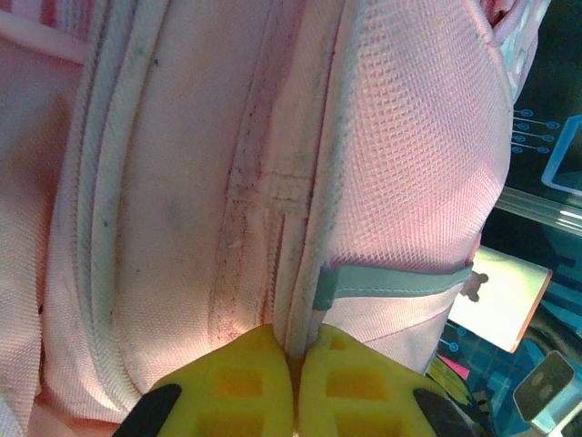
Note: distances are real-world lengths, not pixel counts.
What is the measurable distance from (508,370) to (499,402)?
6.5 centimetres

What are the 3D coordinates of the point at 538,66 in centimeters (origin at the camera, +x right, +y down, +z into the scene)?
(33.2, -20.2, 46.8)

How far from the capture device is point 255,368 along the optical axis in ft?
0.228

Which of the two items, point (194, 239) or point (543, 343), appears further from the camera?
point (543, 343)

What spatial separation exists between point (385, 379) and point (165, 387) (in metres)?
0.040

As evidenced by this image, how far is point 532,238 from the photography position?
0.755 meters

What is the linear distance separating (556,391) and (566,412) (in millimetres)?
13

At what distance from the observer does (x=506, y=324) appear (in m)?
0.495

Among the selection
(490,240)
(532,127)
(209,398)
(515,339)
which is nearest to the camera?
(209,398)

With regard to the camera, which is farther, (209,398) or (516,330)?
(516,330)

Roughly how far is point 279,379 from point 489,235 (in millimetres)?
855

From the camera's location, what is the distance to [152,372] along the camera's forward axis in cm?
11.3

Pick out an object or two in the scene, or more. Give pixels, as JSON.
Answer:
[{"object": "bag", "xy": [181, 181]}]

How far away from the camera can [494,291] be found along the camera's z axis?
20.06 inches

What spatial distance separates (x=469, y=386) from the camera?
0.710 metres

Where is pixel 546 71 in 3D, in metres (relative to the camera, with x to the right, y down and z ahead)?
(0.342, -0.196, 0.468)

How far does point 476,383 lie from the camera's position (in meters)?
0.706

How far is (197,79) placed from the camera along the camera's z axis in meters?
0.097
